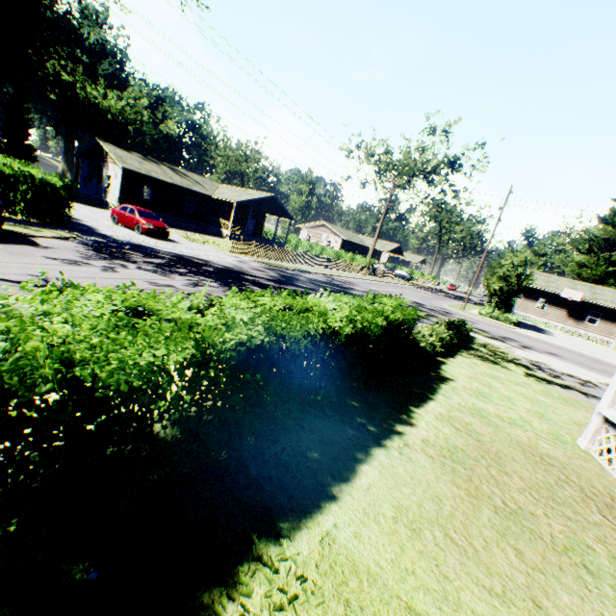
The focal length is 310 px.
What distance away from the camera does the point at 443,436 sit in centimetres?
559

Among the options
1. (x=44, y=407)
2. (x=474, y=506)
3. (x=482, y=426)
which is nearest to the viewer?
(x=44, y=407)

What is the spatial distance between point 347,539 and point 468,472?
2.66 metres

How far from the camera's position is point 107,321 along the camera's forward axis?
213 centimetres

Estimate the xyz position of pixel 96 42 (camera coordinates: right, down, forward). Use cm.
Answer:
(-4514, -5666, 6581)

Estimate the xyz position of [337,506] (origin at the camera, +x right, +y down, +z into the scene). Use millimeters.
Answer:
(328, 2222, 3443)

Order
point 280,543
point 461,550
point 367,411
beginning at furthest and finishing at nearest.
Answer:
1. point 367,411
2. point 461,550
3. point 280,543

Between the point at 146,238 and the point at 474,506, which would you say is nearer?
the point at 474,506

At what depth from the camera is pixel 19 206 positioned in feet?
45.2

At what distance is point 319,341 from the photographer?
4293 mm

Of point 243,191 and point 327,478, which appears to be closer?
point 327,478

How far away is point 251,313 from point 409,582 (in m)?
3.12

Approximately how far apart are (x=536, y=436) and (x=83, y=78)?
255 feet

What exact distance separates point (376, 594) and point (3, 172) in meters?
18.7

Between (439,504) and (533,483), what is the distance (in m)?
2.22

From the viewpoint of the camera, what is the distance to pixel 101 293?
2.76 meters

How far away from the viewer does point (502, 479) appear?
15.7 feet

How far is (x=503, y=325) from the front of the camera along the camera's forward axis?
2667 cm

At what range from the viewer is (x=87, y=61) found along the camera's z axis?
6050cm

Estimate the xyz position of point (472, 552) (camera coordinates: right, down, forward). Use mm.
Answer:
(1777, 2653, 3336)

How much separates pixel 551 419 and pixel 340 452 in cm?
690

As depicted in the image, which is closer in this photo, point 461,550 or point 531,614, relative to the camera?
point 531,614

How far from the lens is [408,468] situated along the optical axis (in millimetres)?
4441
